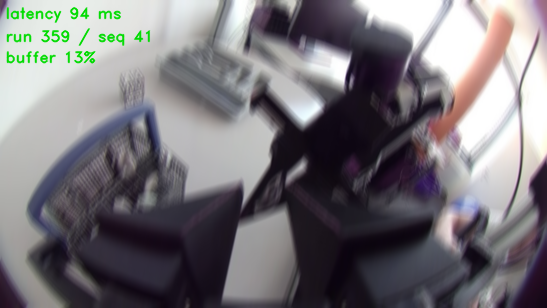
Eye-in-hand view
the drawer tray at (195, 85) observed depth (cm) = 52.7
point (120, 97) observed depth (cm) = 44.5
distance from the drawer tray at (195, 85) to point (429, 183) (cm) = 281.9
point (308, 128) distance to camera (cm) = 16.7
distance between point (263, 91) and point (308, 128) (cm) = 5.9
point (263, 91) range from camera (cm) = 18.8
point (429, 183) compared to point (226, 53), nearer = point (226, 53)
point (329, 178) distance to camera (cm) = 16.3
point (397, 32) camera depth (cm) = 13.7
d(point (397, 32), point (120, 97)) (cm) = 63.5
